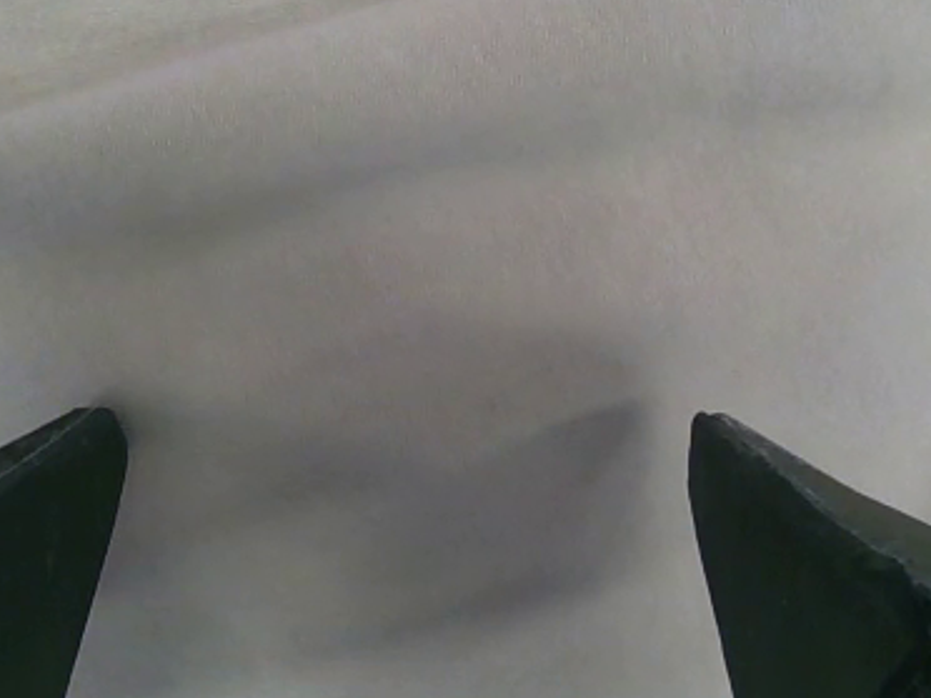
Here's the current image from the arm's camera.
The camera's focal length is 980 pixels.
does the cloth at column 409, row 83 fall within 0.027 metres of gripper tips No
